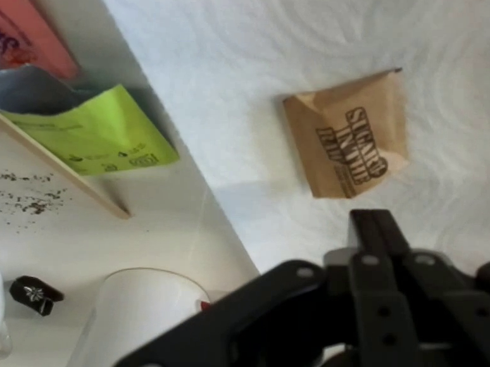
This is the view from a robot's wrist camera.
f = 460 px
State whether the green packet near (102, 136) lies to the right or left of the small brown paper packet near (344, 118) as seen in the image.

left

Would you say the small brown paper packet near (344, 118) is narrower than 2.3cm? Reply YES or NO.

NO

